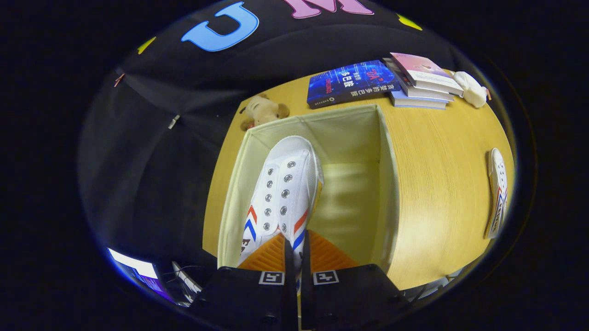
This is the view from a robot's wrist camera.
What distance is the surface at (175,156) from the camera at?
Approximately 69 cm.
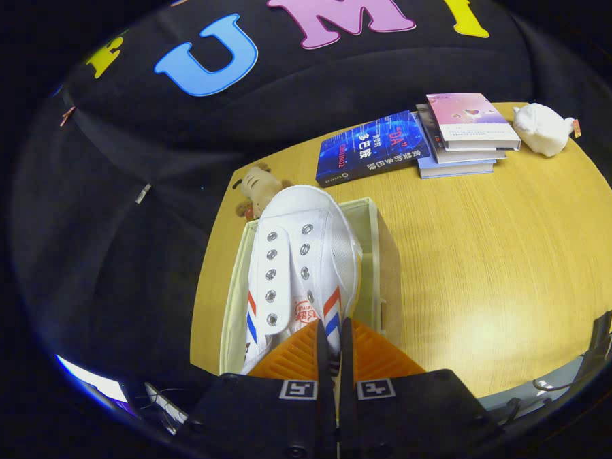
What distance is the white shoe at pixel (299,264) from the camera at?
Approximately 15 cm.
